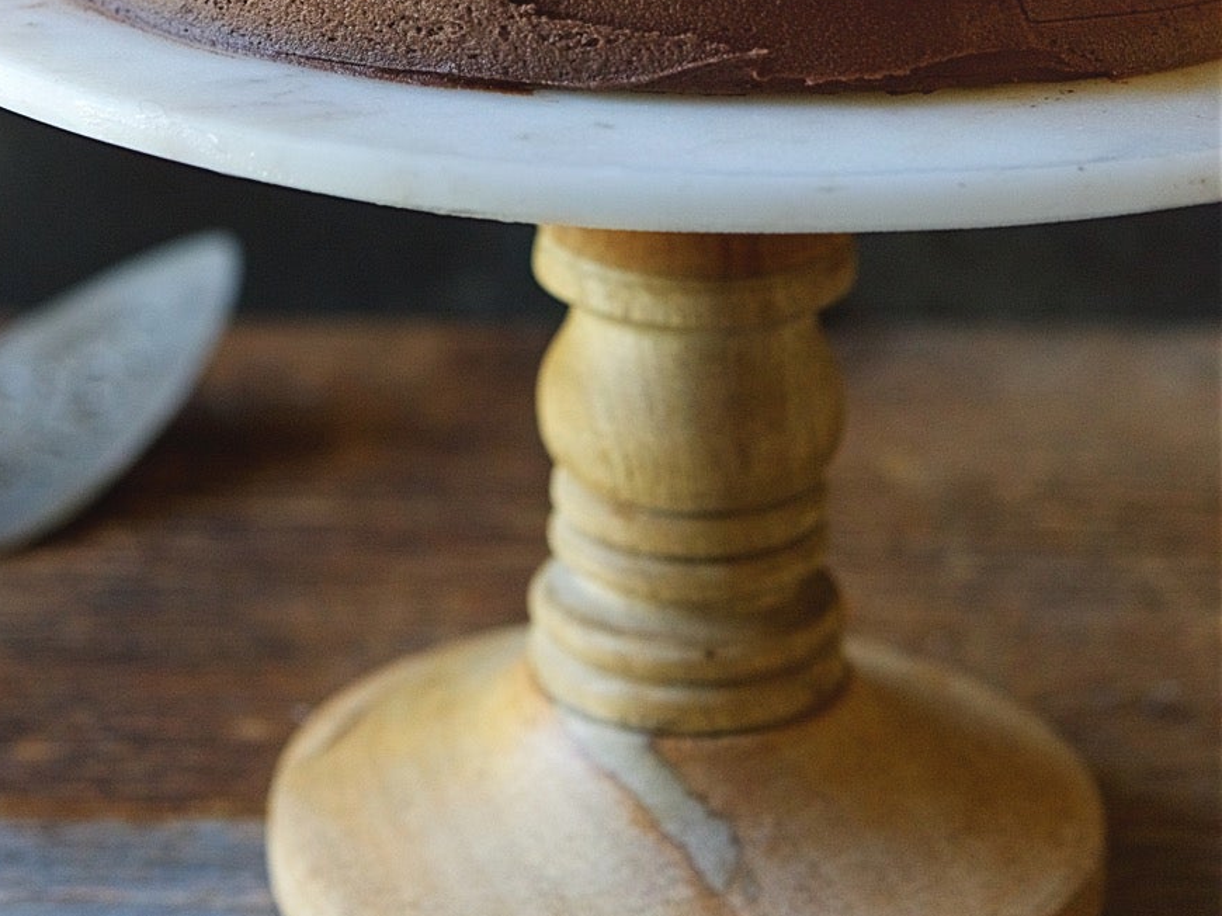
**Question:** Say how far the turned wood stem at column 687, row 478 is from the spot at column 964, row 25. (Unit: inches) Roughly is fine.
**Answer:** 3in.

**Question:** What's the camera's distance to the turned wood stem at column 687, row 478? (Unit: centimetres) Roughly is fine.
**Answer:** 51cm.

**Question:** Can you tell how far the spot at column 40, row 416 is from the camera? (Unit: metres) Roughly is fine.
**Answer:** 0.64m.

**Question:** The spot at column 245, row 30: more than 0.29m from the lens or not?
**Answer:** Yep.

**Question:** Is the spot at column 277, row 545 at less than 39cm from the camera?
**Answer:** Nope.

